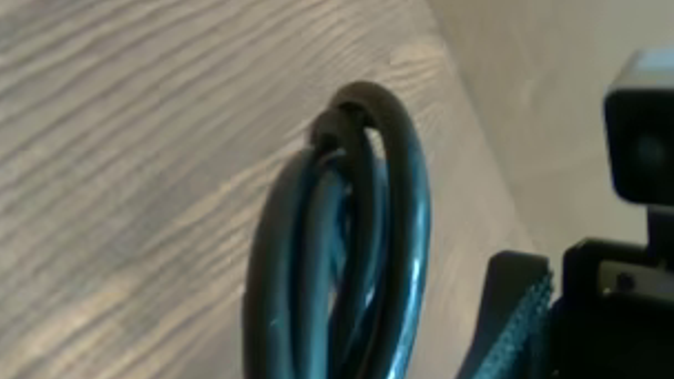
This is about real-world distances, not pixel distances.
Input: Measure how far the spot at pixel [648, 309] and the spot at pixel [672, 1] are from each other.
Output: About 71.0 centimeters.
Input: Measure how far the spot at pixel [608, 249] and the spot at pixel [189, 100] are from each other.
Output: About 21.9 centimeters.
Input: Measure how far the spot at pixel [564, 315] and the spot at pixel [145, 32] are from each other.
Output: About 23.8 centimeters.
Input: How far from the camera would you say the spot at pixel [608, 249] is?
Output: About 24.4 centimeters.
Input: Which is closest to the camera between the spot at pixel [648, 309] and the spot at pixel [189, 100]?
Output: The spot at pixel [648, 309].
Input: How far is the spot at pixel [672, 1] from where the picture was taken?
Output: About 84.0 centimeters.
